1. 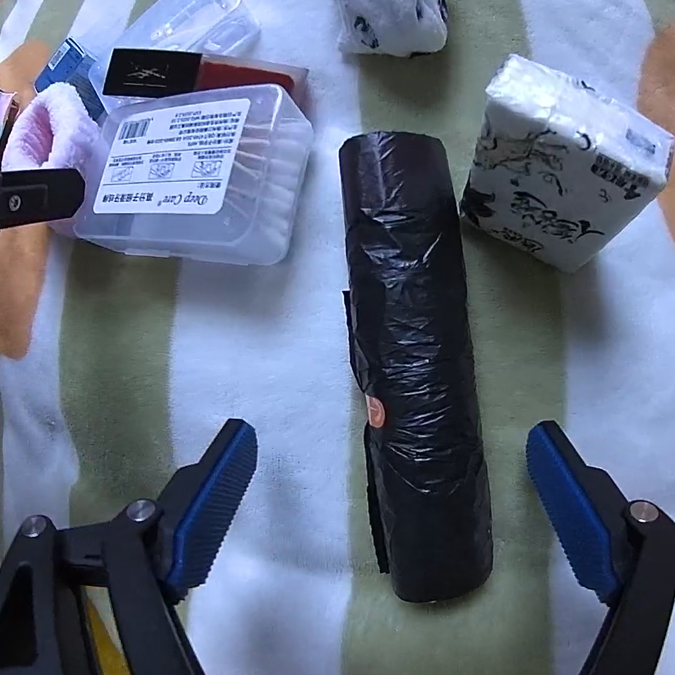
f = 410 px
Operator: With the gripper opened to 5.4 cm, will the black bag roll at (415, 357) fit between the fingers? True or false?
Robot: True
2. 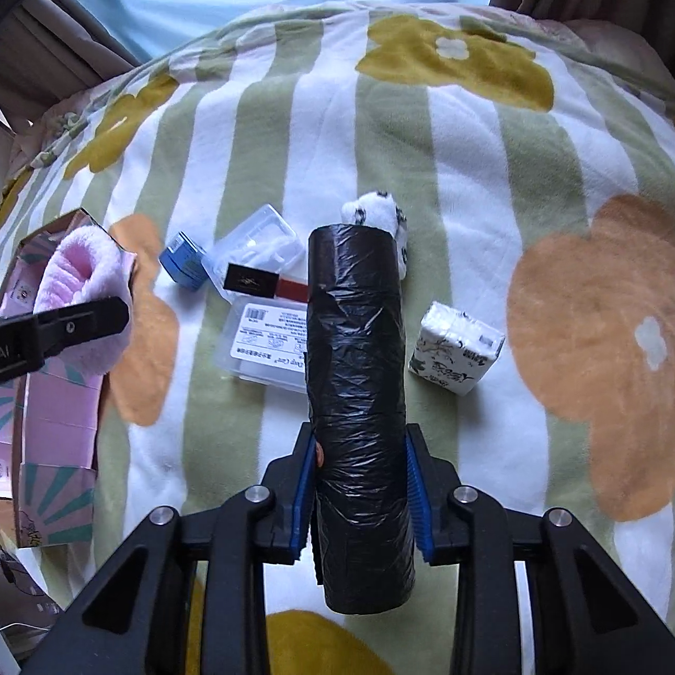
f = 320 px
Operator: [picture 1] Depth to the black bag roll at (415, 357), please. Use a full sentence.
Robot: Along the camera's viewing axis, the black bag roll at (415, 357) is 11.3 cm out.
